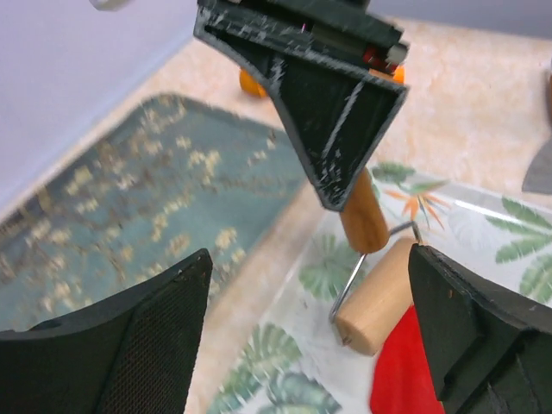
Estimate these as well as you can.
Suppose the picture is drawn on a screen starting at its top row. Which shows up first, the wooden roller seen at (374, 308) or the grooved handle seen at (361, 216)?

The grooved handle

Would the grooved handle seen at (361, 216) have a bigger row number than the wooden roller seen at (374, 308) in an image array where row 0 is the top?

No

